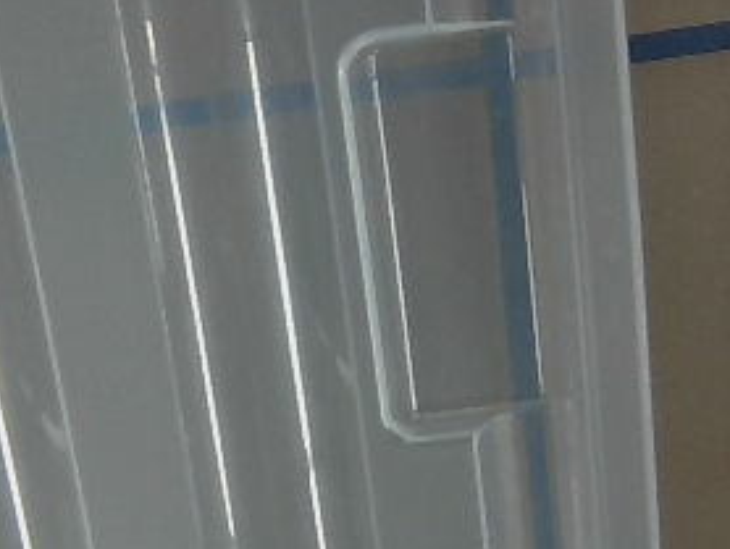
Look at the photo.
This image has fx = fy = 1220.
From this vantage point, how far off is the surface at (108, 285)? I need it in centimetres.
43.5 centimetres
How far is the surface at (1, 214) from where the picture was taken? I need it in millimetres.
423 millimetres
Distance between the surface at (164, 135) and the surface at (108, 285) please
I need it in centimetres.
5.8 centimetres
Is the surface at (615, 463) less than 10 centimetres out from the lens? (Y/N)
N
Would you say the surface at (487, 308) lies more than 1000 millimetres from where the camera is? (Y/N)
N
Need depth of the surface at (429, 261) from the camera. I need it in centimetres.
45.0 centimetres
